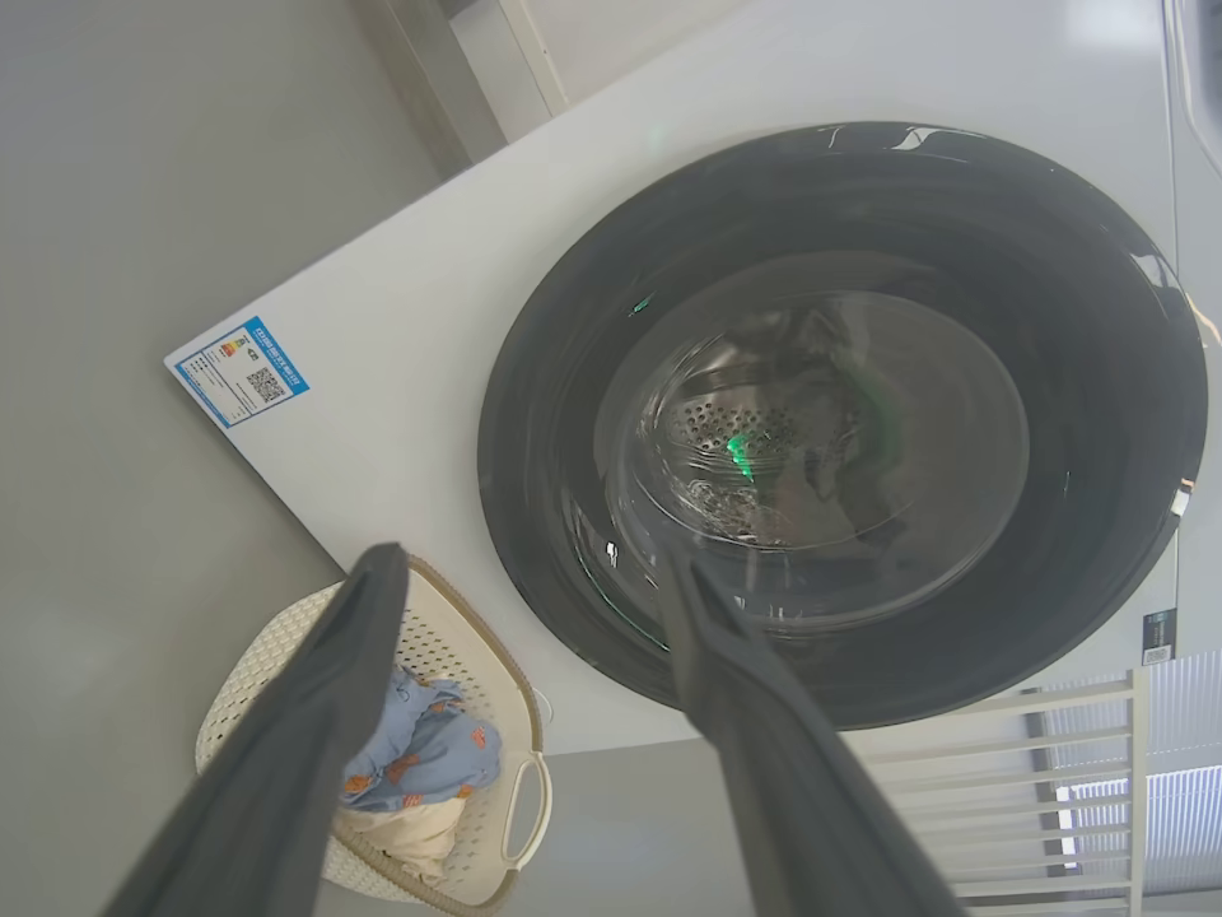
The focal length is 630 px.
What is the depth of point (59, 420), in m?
0.442
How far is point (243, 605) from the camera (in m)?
0.527
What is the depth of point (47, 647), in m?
0.391
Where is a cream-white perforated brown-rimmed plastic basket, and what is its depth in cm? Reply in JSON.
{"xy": [449, 647], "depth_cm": 60.9}
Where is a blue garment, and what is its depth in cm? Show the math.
Location: (427, 759)
Edge pixels: (413, 804), (444, 680)
Span in the image = √((444 - 413)² + (804 - 680)²) = 128 px
True span ≈ 11.1 cm
Distance = focal length · true span / span in the image = 630 · 11.1 / 128 = 54.6 cm
